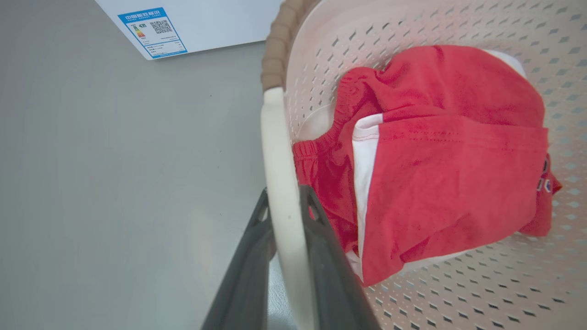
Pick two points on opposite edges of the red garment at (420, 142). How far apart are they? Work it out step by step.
Actual size ≈ 15.8 cm
Edge pixels: (395, 55), (453, 252)
Size in pixels = √((453 − 395)² + (252 − 55)²) = 205 px
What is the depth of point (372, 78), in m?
0.171
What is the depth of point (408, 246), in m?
0.159
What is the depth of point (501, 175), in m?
0.159
